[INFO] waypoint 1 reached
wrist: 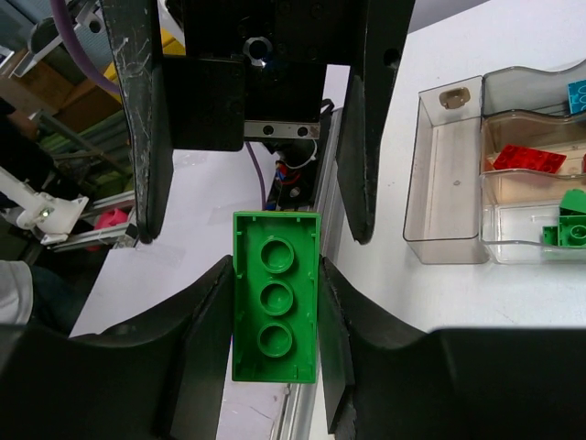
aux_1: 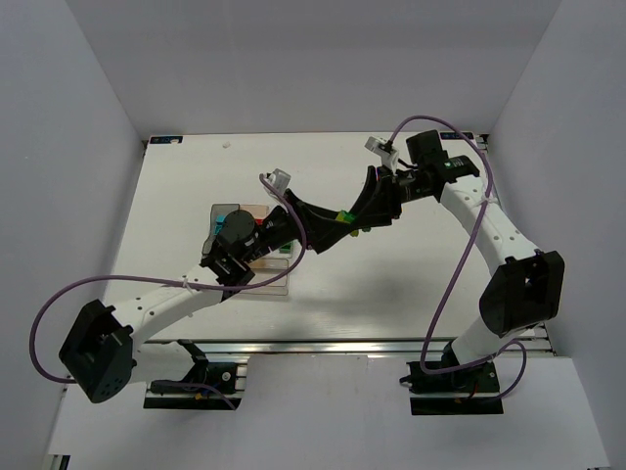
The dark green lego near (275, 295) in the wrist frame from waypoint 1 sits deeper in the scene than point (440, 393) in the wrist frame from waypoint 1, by 4 inches.
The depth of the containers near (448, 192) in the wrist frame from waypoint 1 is 18 inches.
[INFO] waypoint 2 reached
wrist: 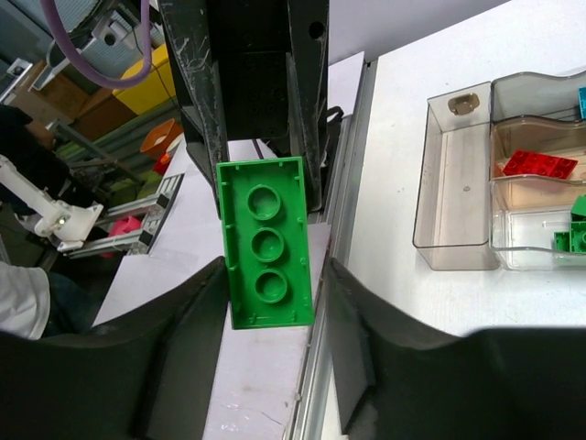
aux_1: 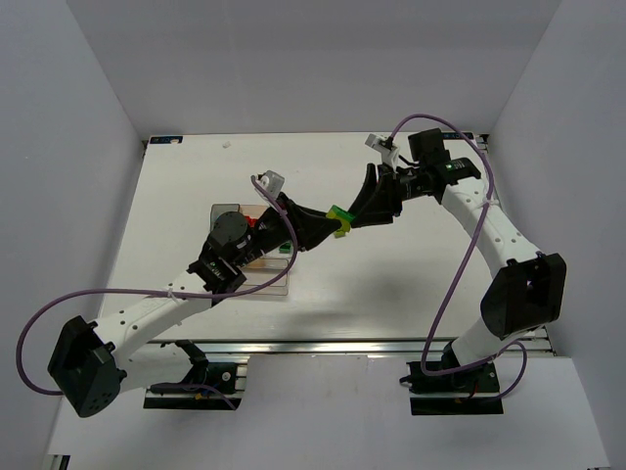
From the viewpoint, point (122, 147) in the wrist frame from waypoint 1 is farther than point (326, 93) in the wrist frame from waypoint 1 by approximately 105 inches.
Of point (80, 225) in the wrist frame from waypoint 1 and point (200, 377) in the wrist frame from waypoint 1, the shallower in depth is point (200, 377) in the wrist frame from waypoint 1.
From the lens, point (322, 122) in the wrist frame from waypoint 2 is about 8 inches away.
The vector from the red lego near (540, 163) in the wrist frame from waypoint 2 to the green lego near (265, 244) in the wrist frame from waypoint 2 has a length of 15 inches.
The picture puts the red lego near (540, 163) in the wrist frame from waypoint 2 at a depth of 16 inches.
